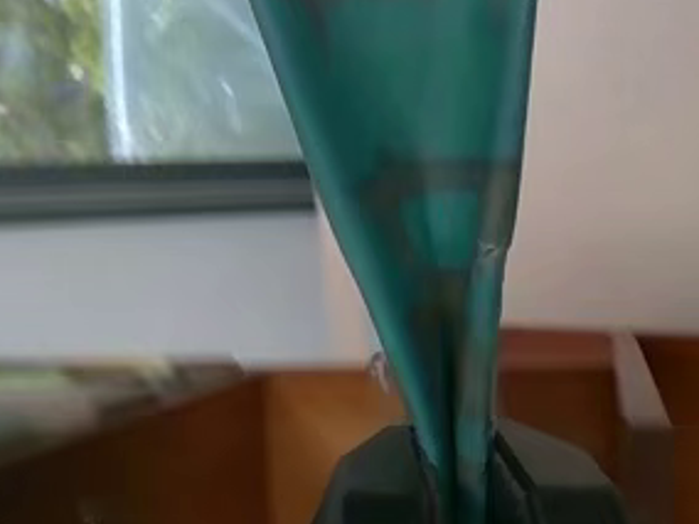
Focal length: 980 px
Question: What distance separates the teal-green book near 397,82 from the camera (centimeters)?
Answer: 9.2 centimeters

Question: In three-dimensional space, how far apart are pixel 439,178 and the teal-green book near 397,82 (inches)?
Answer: 0.4 inches

